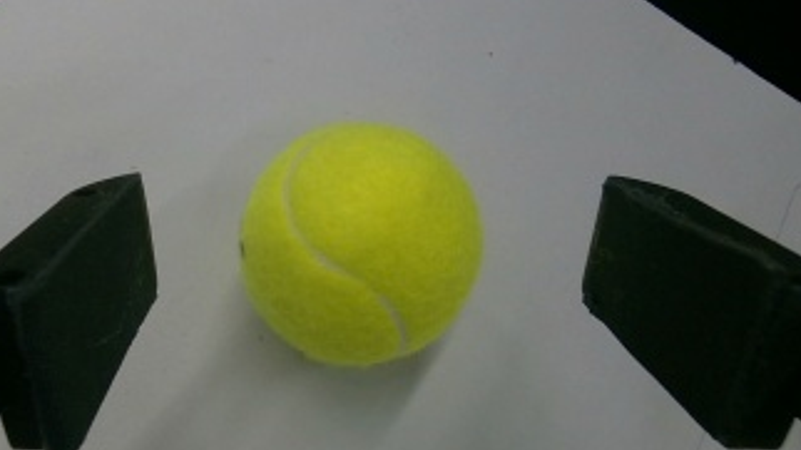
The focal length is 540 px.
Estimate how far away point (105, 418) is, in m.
0.148
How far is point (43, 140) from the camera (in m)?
0.183
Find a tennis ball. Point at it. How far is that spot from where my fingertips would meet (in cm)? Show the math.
Where the fingertips would meet: at (359, 227), depth ≈ 10.8 cm
Tennis ball: at (364, 225), depth ≈ 12.3 cm
Ahead = object depth - fingertip depth = 12.3 - 10.8 = 1.5 cm
Right of the fingertips ≈ 0.2 cm
Down from the fingertips ≈ -0.1 cm
Distance = √(ahead² + right² + down²) = √(1.5² + 0.2² + (-0.1)²) = 1.5 cm
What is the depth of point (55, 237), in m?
0.077
